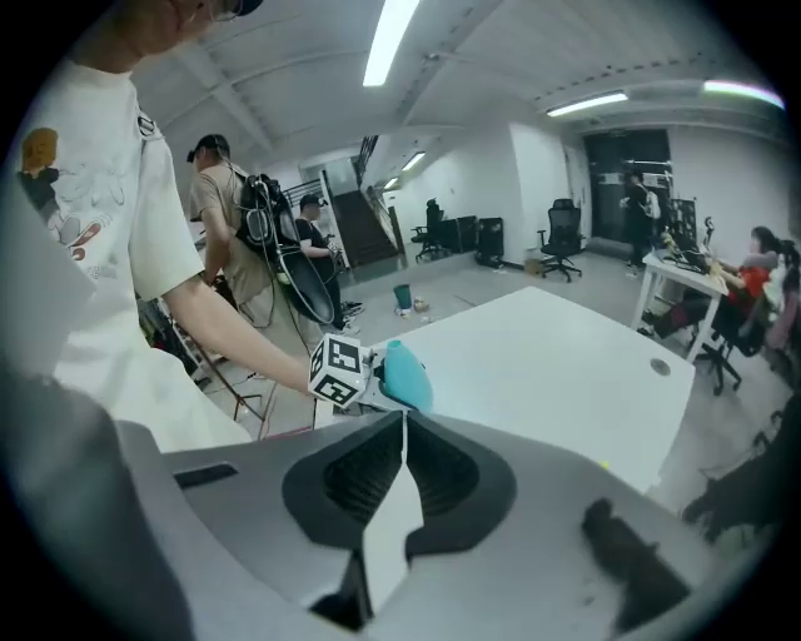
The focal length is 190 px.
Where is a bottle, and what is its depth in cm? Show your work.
Location: (408, 376)
Opposite edges: (383, 376), (427, 376)
Apparent span = 427 − 383 = 44 px
True span ≈ 7.6 cm
Depth = focal length × true span / apparent span = 190 × 7.6 / 44 = 32.8 cm
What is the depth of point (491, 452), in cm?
6.0
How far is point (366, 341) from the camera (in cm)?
241.7
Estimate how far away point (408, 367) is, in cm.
30.2
